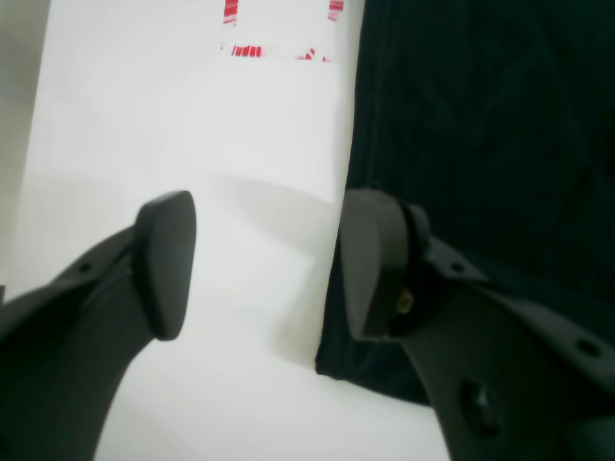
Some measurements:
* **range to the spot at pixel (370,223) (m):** 0.090
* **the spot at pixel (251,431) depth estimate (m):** 0.217
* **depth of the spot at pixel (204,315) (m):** 0.229
